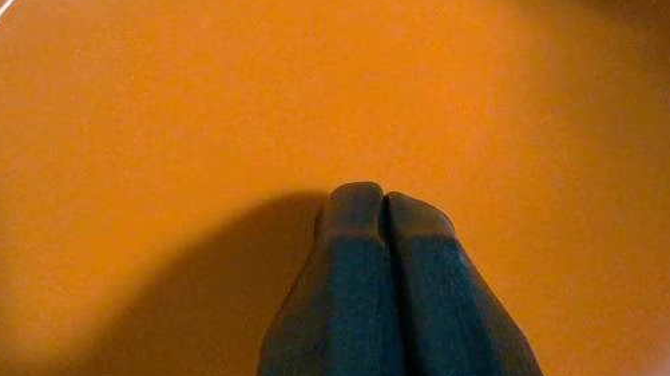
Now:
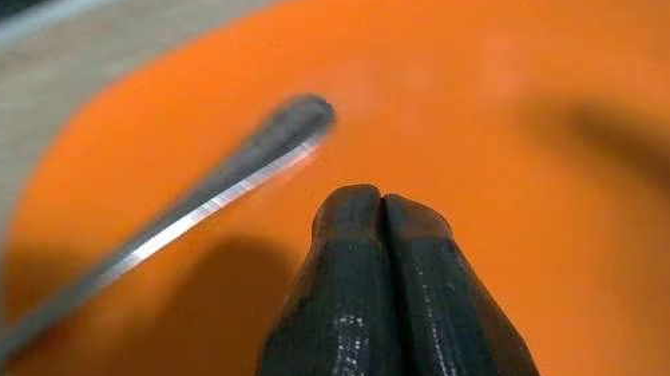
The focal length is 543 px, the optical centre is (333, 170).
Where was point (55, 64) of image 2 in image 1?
out of view
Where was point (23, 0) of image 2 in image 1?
out of view
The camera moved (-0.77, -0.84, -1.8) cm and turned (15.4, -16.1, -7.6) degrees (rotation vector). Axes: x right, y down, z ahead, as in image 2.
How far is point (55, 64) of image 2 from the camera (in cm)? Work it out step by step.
Match in image 1: out of view, so can't triangulate
Estimated depth ≈ 22.7 cm
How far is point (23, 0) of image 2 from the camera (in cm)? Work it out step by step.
Match in image 1: out of view, so can't triangulate
Estimated depth ≈ 27.2 cm
